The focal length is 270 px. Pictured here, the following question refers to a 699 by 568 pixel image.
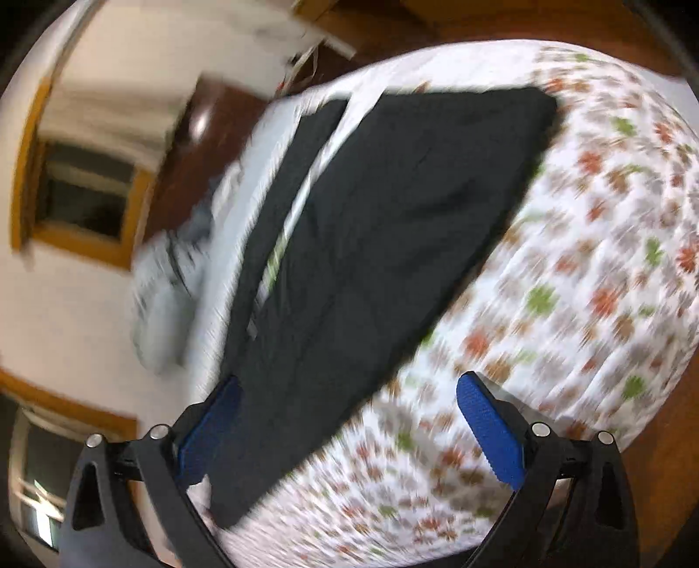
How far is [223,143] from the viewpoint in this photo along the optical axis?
1.506m

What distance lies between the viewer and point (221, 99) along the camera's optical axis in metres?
1.325

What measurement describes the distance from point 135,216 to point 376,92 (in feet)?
7.562

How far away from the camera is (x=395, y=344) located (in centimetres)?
15.0

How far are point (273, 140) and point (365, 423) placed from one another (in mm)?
957

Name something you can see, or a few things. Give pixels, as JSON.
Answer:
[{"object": "bedspread", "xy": [590, 284]}]

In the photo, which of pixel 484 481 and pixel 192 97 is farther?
pixel 192 97

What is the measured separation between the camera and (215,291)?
0.963 meters

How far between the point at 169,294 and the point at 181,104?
1.340 m

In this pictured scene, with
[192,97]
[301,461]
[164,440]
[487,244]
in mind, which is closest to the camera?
[164,440]

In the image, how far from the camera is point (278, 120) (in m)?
0.911

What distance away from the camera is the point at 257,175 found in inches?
32.86

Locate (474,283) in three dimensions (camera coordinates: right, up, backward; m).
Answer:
(0.063, 0.008, -0.123)

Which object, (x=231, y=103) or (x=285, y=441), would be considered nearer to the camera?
(x=285, y=441)

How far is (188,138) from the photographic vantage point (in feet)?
4.654

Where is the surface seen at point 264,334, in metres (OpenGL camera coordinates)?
(-0.109, -0.047, -0.339)

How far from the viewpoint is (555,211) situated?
96 mm

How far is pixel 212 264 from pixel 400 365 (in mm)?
1275
